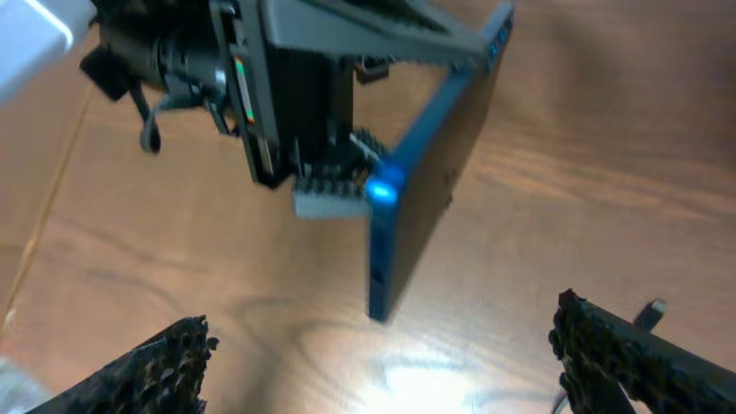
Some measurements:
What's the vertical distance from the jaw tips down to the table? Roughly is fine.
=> 31 cm
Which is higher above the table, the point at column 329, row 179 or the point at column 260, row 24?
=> the point at column 260, row 24
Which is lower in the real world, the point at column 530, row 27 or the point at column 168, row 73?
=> the point at column 530, row 27
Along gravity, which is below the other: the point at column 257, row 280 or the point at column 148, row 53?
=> the point at column 257, row 280
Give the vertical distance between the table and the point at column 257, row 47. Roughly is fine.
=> 30 cm
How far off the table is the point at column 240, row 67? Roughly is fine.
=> 29 cm
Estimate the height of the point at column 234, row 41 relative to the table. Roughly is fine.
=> 30 cm
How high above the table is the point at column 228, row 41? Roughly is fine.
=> 30 cm
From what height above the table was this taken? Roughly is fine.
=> 40 cm
